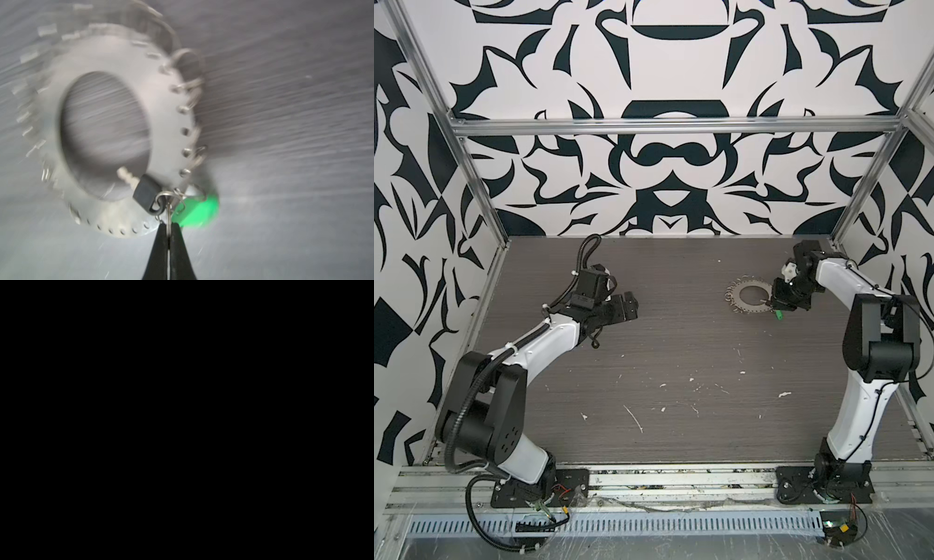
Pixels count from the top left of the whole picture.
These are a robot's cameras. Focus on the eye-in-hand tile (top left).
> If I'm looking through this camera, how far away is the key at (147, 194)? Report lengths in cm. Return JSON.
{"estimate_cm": 11}
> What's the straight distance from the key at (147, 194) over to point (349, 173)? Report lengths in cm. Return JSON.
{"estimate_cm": 13}
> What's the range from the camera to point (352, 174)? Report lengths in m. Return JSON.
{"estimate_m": 0.11}
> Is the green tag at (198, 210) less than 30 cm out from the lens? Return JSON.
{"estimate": true}
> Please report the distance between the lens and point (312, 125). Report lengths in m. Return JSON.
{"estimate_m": 0.11}
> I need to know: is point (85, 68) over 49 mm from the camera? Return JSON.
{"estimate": true}
